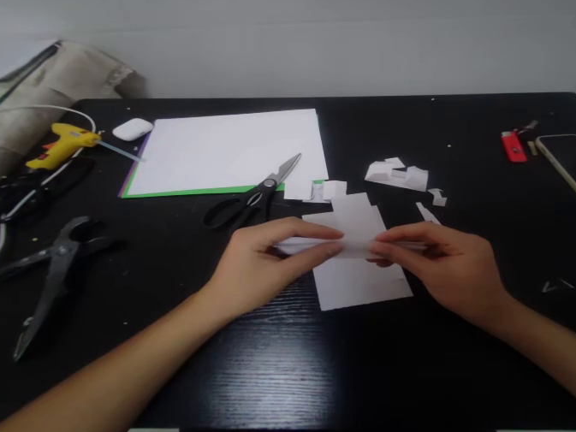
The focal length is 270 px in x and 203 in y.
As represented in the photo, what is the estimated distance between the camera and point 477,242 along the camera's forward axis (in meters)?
0.225

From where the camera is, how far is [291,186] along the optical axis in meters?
0.385

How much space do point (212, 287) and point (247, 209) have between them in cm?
15.2

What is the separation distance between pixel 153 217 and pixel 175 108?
608 millimetres

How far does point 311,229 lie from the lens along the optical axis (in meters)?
0.253

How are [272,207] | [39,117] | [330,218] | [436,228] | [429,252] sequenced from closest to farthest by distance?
[436,228], [429,252], [330,218], [272,207], [39,117]

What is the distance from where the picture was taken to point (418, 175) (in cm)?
36.2

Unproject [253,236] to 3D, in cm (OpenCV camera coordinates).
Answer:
(-2.9, 2.2, 24.9)

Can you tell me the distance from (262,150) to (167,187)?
156 mm

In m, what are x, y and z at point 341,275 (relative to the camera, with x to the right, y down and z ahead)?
(0.063, 0.088, 0.325)

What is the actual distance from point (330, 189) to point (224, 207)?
0.149 meters

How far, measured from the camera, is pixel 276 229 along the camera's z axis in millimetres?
249

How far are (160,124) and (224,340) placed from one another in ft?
1.865

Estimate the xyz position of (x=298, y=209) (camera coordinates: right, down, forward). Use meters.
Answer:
(0.015, -0.013, 0.382)

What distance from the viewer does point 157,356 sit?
0.252 metres

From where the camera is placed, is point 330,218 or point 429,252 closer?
point 429,252

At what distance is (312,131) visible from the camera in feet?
1.447

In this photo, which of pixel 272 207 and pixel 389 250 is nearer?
pixel 389 250

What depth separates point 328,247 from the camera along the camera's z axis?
257 millimetres

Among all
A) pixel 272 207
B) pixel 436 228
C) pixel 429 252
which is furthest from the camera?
pixel 272 207

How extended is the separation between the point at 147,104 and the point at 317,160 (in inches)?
26.77

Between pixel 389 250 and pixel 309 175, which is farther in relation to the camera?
pixel 309 175

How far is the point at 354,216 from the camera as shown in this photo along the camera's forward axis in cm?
34.8
